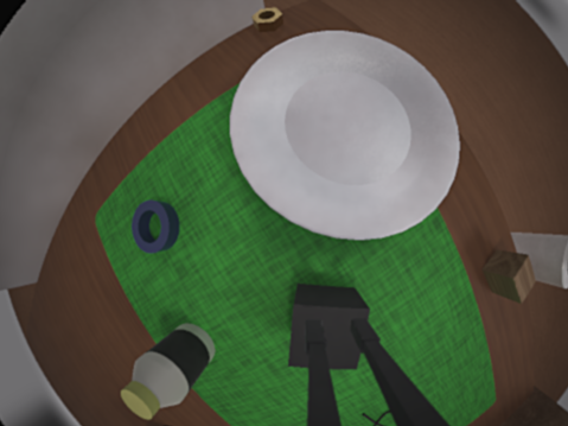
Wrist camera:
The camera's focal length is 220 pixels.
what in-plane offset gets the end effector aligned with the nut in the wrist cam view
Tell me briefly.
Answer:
Translate 58 mm left and 289 mm up.
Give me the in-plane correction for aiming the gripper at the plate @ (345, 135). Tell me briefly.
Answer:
Move 21 mm right and 138 mm up.
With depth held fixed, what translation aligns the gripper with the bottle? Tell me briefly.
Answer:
I'd say 121 mm left and 55 mm down.
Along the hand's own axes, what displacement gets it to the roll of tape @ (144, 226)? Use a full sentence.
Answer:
The move is 182 mm left, 56 mm up and 74 mm forward.
